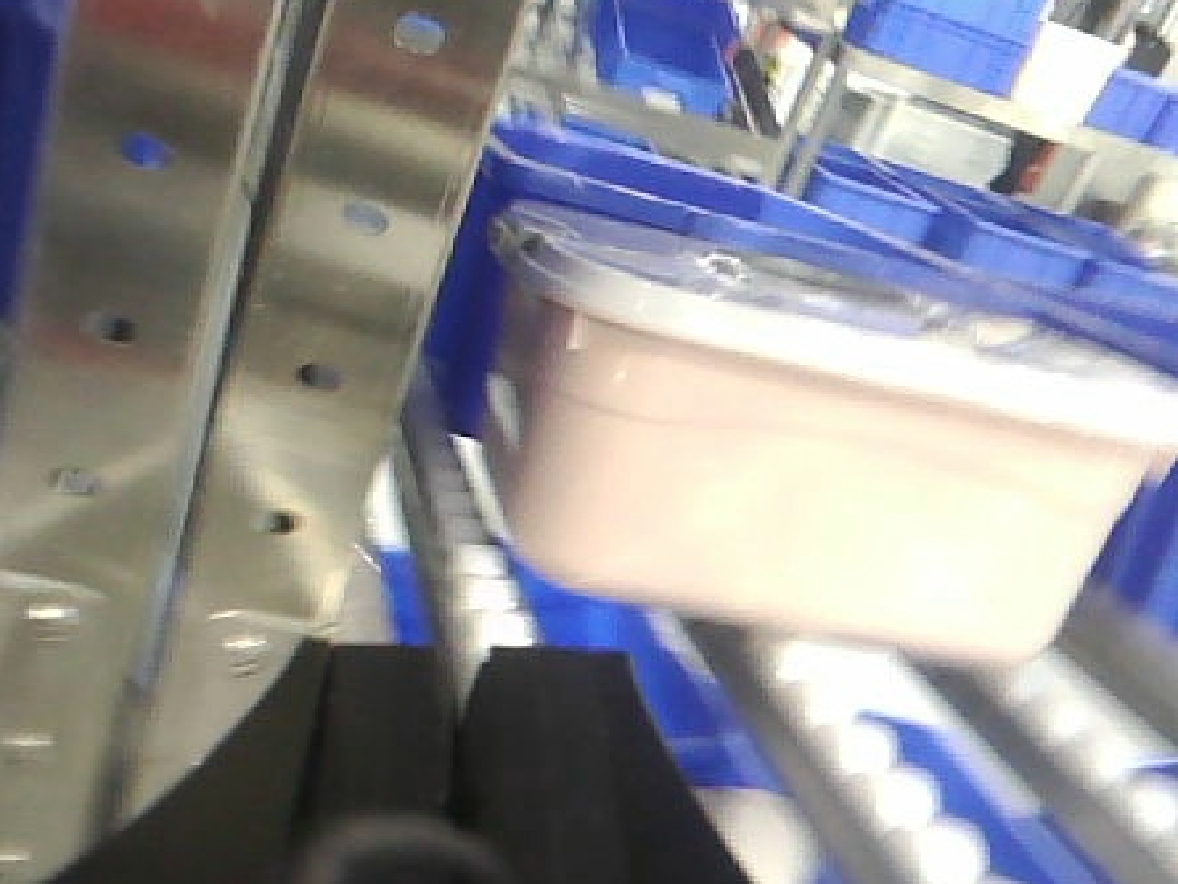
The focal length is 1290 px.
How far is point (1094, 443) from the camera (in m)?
0.55
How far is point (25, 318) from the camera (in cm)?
34.2
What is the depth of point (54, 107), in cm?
31.3
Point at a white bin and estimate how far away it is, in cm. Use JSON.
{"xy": [806, 475], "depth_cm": 54.9}
